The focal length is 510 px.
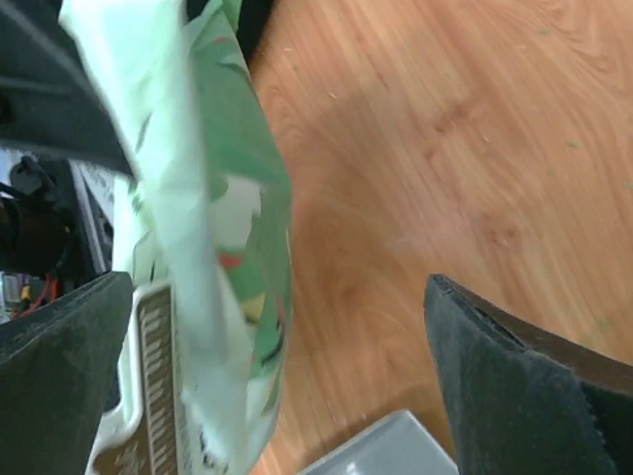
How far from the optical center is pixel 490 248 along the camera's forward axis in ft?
1.125

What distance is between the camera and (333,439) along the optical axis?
1.172ft

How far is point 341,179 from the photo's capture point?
387 mm

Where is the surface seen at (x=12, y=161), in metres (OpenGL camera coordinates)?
(-0.307, 0.077, -0.496)

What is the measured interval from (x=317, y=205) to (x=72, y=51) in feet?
0.853

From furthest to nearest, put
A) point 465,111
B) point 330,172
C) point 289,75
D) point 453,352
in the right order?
point 289,75 → point 330,172 → point 465,111 → point 453,352

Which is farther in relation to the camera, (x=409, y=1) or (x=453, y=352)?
(x=409, y=1)

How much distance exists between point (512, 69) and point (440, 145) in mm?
72

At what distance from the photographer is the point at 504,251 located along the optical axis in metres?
0.339

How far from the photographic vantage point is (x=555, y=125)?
341 mm

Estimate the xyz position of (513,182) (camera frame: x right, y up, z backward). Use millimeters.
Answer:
(132, 37, -344)

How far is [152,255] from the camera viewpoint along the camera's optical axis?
0.540ft

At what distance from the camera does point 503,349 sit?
9.6 cm

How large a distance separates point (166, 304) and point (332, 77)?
0.934 feet

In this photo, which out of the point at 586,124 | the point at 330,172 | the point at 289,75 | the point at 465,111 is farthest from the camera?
the point at 289,75

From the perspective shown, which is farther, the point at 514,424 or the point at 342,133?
the point at 342,133

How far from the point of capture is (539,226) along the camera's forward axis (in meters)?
0.334

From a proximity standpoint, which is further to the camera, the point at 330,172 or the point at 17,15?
the point at 330,172

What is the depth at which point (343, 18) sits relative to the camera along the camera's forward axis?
1.340ft

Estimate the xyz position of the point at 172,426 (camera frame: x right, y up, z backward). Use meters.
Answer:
(-0.056, -0.074, -0.198)

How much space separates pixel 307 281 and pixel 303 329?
0.036 metres

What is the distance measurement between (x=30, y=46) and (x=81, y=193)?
1.142 ft

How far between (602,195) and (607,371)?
28.2cm
